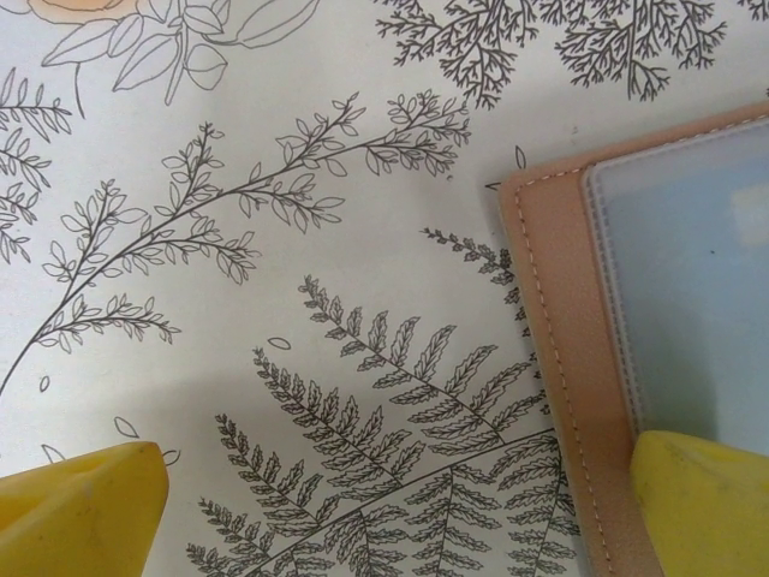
Give the horizontal offset in the image from the fingertips to the blue credit card seen at [679, 209]. Answer in cm. right: 5.7
Can you see if the card holder seen at [556, 204] is left of the fingertips? Nope.
In gripper-forward terms, how far away is the card holder seen at [556, 204] from the tips? Answer in cm. 2.5
Approach-axis distance from fingertips to the blue credit card seen at [679, 209], please. Answer in cm. 2.2
